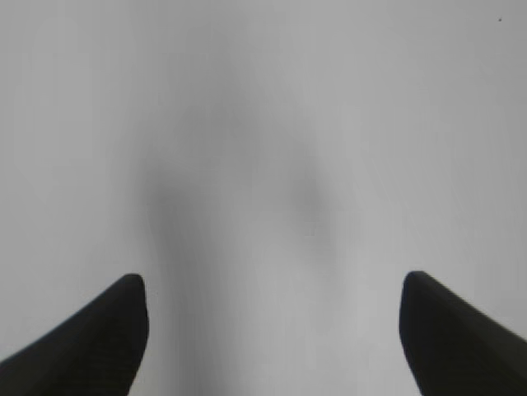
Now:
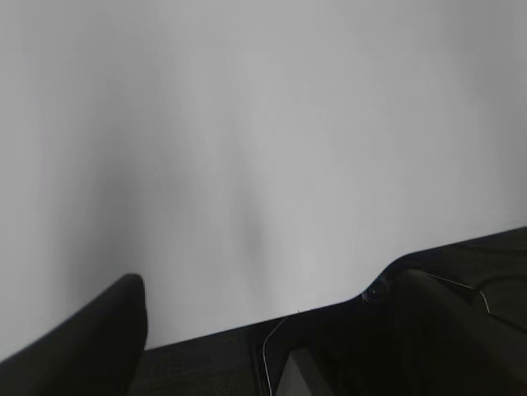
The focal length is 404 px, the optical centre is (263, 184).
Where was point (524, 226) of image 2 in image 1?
out of view
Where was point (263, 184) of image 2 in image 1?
out of view
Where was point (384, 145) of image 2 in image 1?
out of view
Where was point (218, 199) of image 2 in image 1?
out of view
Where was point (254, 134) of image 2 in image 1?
out of view
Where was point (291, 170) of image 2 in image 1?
out of view
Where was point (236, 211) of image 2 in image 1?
out of view
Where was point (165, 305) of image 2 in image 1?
out of view
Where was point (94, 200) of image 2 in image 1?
out of view
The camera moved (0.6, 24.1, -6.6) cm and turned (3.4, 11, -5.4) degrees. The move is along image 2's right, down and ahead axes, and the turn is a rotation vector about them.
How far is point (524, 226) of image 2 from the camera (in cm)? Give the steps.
Same point in image 1: out of view, so can't triangulate
Depth by eye ≈ 31.1 cm
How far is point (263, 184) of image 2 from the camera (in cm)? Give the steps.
Same point in image 1: out of view, so can't triangulate
Depth by eye ≈ 31.5 cm
